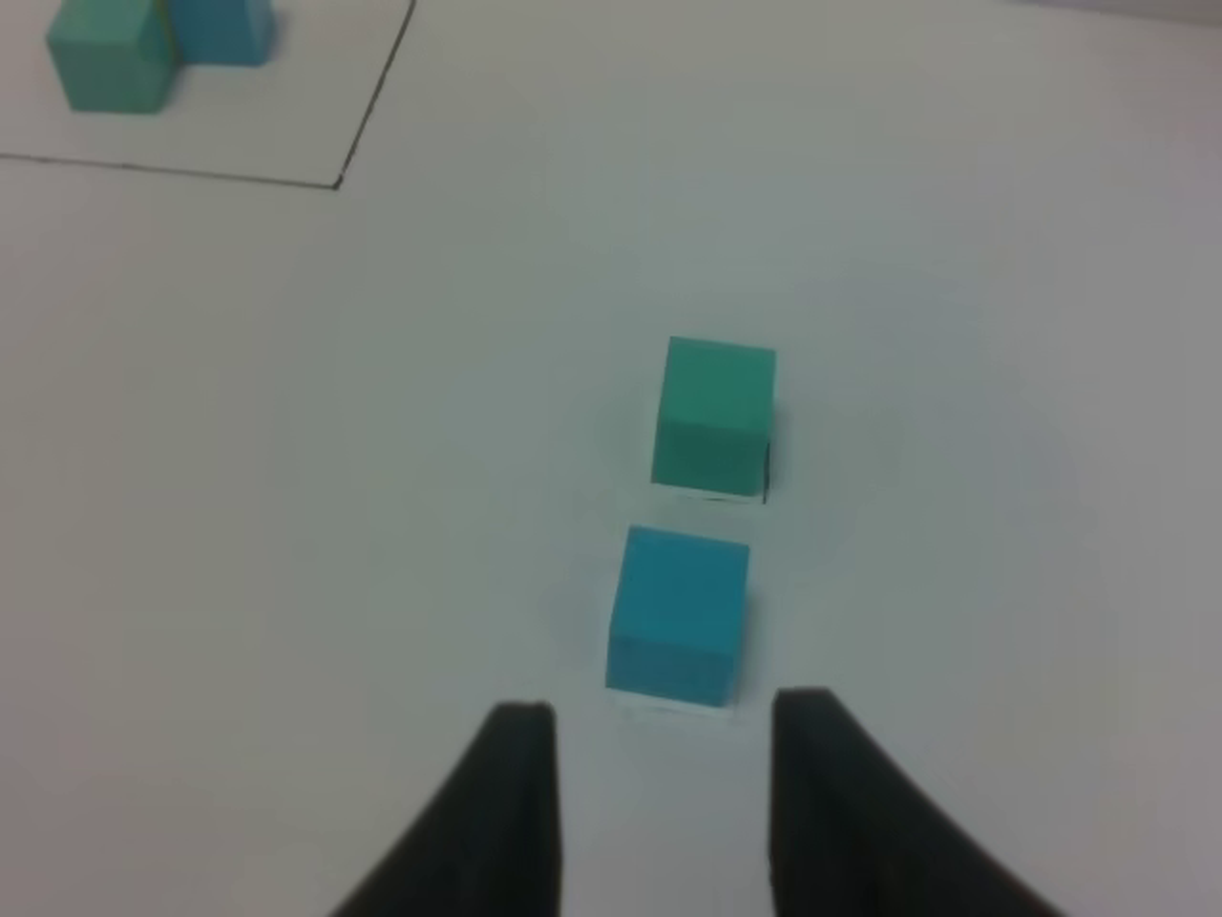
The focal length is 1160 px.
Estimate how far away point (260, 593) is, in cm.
40.7
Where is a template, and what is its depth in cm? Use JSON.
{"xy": [136, 46], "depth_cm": 55.0}
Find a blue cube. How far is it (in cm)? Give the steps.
Location: (678, 614)
Edge pixels: (666, 698), (693, 538)
Size in the image = √((693 - 666)² + (698 - 538)²) = 162 px
Actual size ≈ 5.4 cm
Distance from the camera = focal length × actual size / size in the image = 1160 × 5.4 / 162 = 38.7 cm
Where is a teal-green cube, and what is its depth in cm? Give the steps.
Location: (715, 413)
Edge pixels: (707, 490), (726, 344)
Size in the image = √((726 - 707)² + (490 - 344)²) = 147 px
Actual size ≈ 5.5 cm
Distance from the camera = focal length × actual size / size in the image = 1160 × 5.5 / 147 = 43.4 cm
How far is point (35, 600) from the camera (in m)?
0.40
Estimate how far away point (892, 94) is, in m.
0.61
